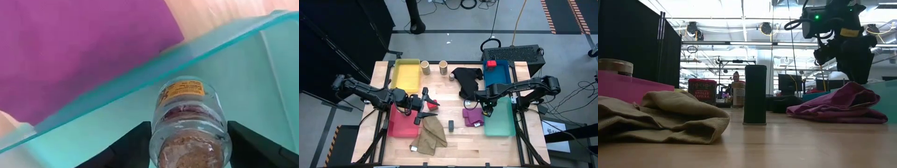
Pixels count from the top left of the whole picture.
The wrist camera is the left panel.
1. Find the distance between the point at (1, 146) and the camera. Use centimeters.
21.4 cm
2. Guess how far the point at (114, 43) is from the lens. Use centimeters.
12.3 cm
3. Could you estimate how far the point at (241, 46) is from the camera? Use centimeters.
14.3 cm
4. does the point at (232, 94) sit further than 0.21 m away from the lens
Nope
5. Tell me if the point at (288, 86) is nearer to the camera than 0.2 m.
Yep
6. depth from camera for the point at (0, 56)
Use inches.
4.2 in
